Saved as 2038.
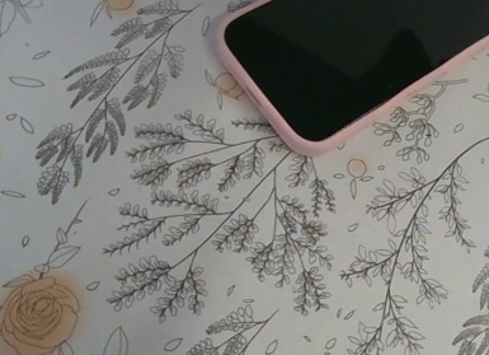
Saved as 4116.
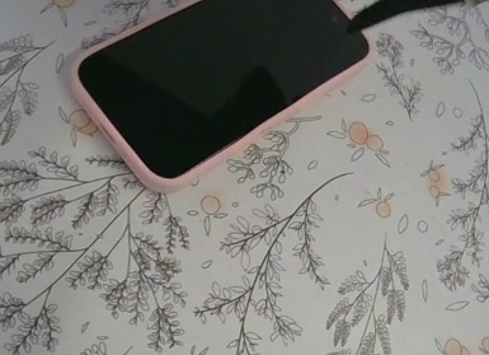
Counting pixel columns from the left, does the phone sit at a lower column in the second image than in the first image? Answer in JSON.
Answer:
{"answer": "yes"}
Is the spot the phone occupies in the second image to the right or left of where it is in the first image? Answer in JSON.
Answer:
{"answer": "left"}
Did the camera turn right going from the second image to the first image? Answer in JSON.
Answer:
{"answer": "no"}
